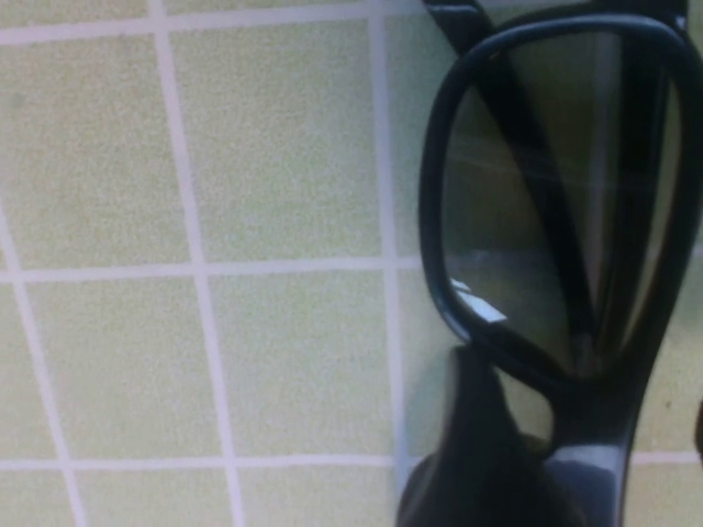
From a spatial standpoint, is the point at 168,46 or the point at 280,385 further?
the point at 280,385

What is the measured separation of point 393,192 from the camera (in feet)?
0.449

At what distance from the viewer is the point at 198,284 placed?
0.147 m

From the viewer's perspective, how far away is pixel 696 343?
143mm

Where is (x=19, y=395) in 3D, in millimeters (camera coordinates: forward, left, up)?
(160, 78, -28)

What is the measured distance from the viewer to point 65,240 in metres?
0.146

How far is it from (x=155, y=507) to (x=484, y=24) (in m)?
0.135

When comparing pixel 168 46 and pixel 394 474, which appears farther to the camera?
pixel 394 474

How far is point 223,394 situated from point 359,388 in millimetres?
32

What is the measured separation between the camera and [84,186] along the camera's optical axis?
14.1 centimetres

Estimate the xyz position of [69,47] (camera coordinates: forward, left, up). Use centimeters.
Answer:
(13.2, 5.5, 4.5)

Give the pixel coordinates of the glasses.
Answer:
(516, 197)

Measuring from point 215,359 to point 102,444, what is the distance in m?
0.038

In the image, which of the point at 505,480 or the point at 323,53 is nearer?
the point at 505,480

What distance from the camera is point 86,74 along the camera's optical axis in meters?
0.133

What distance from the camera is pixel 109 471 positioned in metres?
0.165

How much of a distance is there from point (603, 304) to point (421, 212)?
4.1cm

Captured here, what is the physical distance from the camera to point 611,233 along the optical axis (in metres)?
0.133
